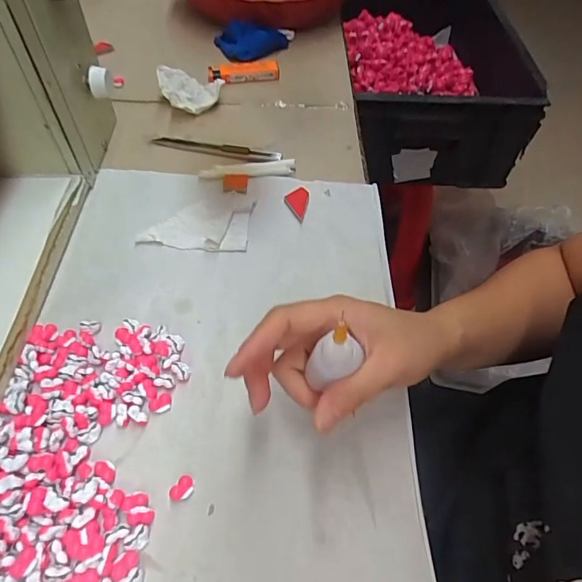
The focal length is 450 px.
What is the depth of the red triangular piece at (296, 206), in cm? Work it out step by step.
Edges: (284, 195), (303, 219)
Actual size ~ 2.7 cm
Size in pixels = sqrt((303 - 284)**2 + (219 - 195)**2) = 31 px
Depth = focal length * actual size / size in pixels = 450 * 2.7 / 31 = 39.2 cm
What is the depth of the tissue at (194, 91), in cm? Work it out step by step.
Edges: (157, 82), (219, 98)
Actual size ~ 6.7 cm
Size in pixels = sqrt((219 - 157)**2 + (98 - 82)**2) = 64 px
Depth = focal length * actual size / size in pixels = 450 * 6.7 / 64 = 47.1 cm
